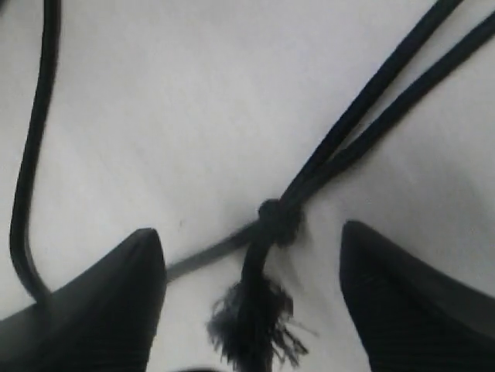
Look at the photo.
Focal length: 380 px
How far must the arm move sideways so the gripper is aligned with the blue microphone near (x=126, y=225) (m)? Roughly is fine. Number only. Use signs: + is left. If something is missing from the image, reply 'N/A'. N/A
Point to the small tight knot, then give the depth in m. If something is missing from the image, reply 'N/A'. (x=272, y=219), 0.16 m
